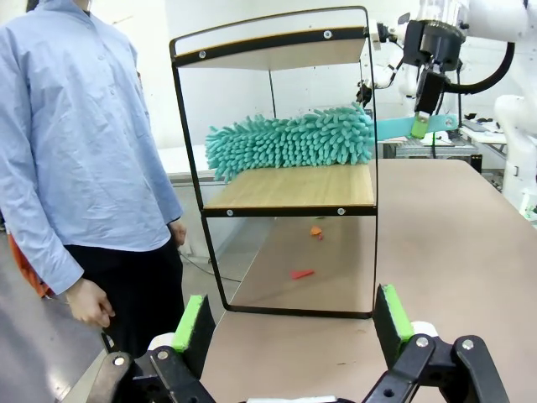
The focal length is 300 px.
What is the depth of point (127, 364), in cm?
8.5
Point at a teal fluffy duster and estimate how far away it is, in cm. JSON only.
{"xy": [336, 134], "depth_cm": 40.9}
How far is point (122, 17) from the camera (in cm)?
259.7
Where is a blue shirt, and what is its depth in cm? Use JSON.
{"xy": [85, 182], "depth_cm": 46.3}
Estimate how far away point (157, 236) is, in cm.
61.8
